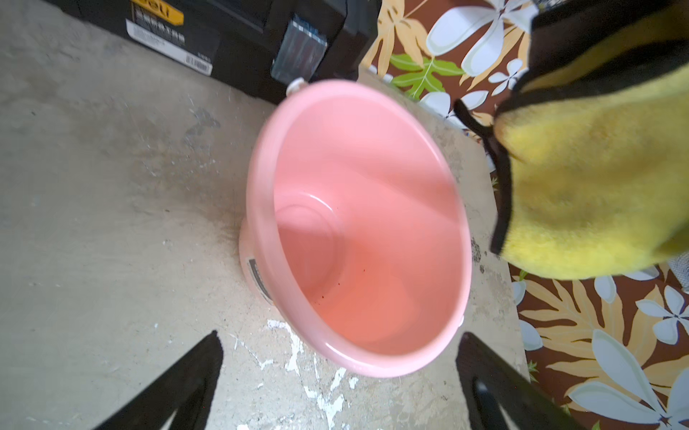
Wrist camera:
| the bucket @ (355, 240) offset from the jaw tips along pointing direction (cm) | 21.4 |
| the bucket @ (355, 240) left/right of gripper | right |
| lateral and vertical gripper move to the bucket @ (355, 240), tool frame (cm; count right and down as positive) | (1.8, 9.4) |
